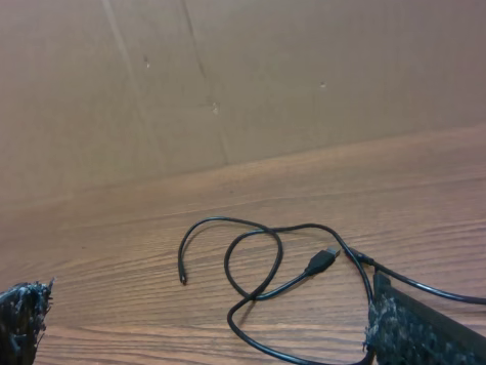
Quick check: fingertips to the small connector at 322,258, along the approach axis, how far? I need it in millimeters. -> 211 millimeters ahead.
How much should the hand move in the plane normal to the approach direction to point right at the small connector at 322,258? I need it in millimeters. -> It's 117 millimeters right and 150 millimeters down.
